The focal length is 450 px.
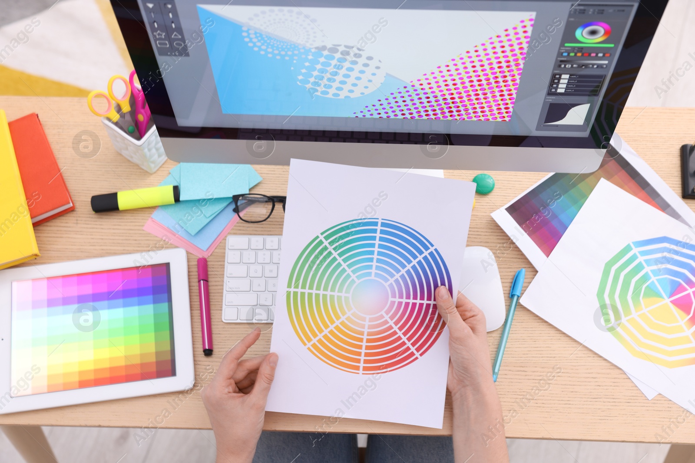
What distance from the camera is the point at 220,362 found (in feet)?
2.41

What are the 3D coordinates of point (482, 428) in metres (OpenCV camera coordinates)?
(0.21, 0.31, 0.70)

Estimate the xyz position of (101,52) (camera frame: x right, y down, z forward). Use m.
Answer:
(-0.99, -0.72, 1.81)

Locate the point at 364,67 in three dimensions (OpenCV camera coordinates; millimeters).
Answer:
(22, -212, 580)

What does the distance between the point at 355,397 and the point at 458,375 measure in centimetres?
17

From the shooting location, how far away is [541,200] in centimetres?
85

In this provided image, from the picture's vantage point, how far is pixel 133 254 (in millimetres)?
807

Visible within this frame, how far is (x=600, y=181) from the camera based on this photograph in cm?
85

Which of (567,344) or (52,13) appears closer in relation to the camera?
(567,344)

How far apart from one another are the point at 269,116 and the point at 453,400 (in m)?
0.53

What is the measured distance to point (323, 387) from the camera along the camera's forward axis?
706mm

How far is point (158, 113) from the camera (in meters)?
0.66

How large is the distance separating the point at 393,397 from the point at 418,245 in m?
0.24

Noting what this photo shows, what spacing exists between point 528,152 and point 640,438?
0.49 m

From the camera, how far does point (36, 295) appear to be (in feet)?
2.54

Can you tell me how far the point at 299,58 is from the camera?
57 centimetres

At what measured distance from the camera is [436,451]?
0.96 m

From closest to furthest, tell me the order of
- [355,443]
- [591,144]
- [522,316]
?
1. [591,144]
2. [522,316]
3. [355,443]

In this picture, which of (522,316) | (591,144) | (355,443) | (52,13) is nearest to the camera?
(591,144)

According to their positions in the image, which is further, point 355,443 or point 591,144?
point 355,443

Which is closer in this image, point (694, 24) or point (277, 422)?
point (277, 422)

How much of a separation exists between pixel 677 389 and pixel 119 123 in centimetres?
105

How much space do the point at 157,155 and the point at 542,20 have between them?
0.68 m
